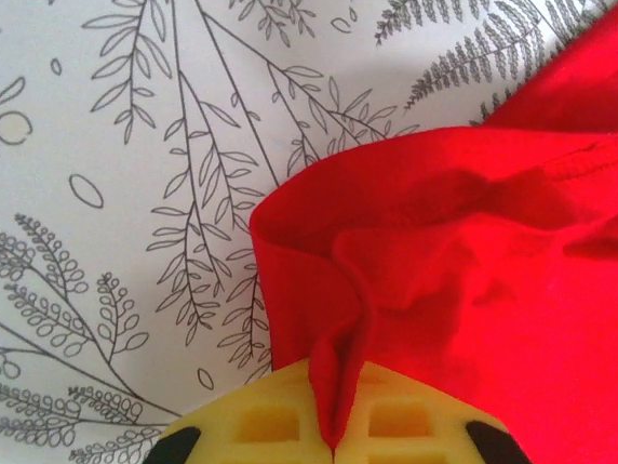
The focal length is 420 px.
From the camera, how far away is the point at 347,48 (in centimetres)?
10.1

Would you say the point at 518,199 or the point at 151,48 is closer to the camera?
the point at 151,48

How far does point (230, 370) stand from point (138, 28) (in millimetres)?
76

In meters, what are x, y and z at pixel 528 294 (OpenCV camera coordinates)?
(0.064, 0.018, 0.120)

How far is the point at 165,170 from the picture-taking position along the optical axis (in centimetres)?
8.9

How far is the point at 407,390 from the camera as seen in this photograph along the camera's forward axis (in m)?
0.074

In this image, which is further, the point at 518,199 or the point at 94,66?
the point at 518,199

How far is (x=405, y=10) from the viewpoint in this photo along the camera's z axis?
106 mm

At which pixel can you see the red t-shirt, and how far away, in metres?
[494,288], 0.116 metres

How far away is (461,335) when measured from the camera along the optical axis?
0.370ft

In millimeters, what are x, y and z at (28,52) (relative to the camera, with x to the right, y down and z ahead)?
(-52, -34, 79)

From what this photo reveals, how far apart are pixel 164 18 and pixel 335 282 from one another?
6.7 centimetres

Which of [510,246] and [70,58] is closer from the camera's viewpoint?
[70,58]

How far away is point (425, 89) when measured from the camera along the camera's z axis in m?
0.110

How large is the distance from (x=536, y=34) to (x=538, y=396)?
0.366ft

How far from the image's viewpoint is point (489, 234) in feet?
0.369

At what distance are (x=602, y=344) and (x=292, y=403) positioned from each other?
12.0 cm

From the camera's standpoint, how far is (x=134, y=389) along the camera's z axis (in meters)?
0.090
